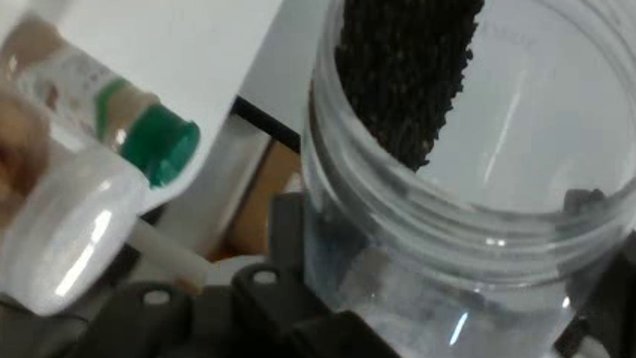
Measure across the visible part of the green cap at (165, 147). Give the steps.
Real span ≈ 3.2 cm
Opposite edges: (138, 121), (184, 165)
Apparent span = √((184 - 138)² + (165 - 121)²) = 64 px
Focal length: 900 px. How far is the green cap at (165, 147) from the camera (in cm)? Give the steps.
Depth = focal length · real span / apparent span = 900 · 3.2 / 64 = 45.0 cm
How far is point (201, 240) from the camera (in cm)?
131.6
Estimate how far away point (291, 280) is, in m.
0.141
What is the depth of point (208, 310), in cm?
14.5
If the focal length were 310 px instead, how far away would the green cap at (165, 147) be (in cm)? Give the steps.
Depth = focal length · real span / apparent span = 310 · 3.2 / 64 = 15.5 cm
